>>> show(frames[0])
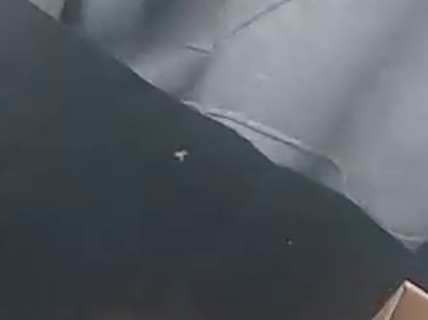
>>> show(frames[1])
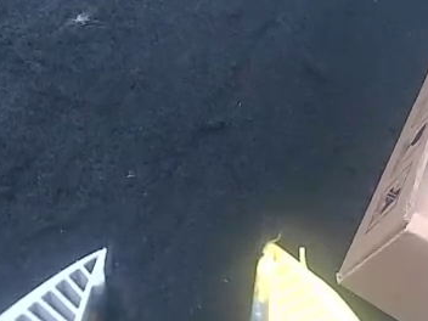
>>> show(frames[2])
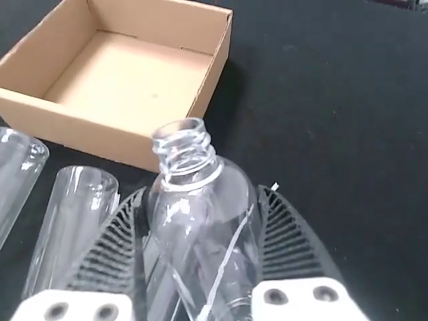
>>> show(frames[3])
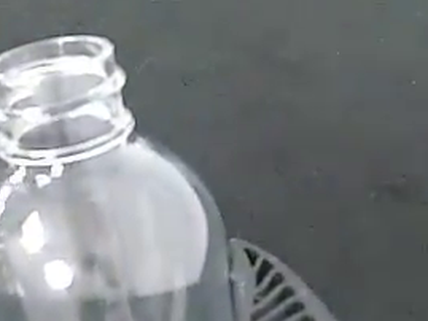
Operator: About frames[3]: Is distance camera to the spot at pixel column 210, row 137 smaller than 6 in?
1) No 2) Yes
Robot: 1
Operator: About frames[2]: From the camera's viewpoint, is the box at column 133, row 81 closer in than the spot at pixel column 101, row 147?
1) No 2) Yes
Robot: 1
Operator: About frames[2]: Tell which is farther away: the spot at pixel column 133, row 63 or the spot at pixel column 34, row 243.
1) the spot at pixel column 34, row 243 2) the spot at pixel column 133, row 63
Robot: 2
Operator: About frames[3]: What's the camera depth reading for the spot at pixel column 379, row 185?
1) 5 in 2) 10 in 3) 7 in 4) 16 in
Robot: 2
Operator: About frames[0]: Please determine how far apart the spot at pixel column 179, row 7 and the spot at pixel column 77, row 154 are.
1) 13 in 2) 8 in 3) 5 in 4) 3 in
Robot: 1
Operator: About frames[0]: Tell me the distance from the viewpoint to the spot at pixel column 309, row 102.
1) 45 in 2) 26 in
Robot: 2
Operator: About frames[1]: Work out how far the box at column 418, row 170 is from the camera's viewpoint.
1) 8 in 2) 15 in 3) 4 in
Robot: 1
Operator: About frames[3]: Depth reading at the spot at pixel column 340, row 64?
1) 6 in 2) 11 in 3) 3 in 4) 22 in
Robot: 2
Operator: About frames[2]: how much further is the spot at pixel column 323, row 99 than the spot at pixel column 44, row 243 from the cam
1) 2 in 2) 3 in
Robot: 2
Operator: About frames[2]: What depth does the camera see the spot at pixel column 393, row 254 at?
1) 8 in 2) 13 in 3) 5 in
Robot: 1
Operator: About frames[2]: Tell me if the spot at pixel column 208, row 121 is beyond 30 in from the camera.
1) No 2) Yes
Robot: 1
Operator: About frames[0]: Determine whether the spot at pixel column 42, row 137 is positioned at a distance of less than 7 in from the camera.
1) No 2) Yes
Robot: 1
